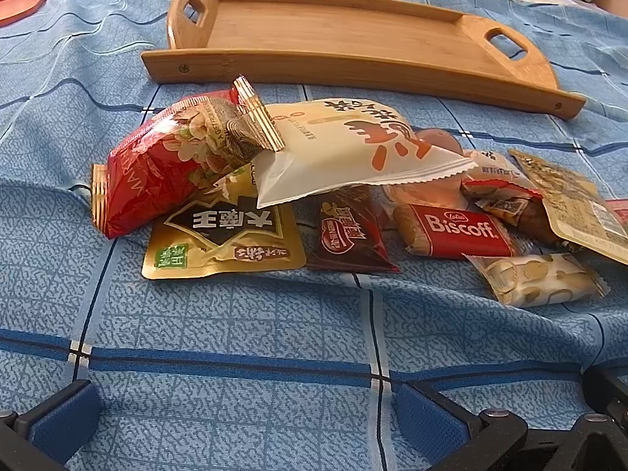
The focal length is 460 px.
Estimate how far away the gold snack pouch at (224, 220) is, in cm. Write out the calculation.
Actual size ≈ 6.3 cm
Opposite edges: (153, 227), (293, 215)
Size in pixels = sqrt((293 - 153)^2 + (227 - 215)^2) = 141 px
Distance = focal length * actual size / size in pixels = 460 * 6.3 / 141 = 20.6 cm
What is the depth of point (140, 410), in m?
0.14
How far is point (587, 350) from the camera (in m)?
0.15
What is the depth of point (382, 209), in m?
0.20
